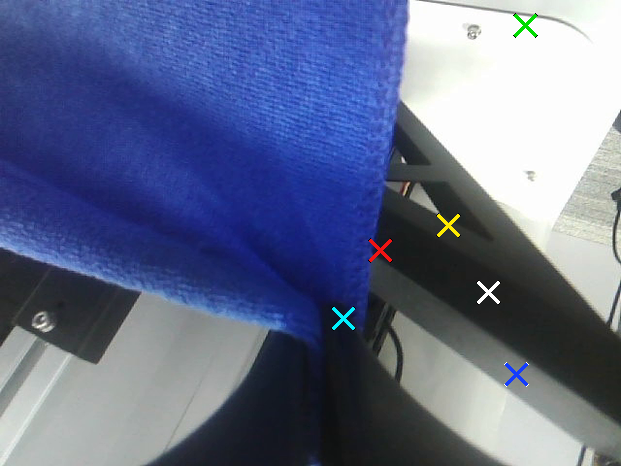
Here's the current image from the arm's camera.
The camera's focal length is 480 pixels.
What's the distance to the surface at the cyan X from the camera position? 10.9cm
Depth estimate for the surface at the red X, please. 22.9cm
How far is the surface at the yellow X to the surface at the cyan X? 13.2cm
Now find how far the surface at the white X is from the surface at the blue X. 3.5cm
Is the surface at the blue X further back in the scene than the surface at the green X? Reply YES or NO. NO
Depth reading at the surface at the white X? 20.1cm
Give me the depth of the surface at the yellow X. 22.6cm
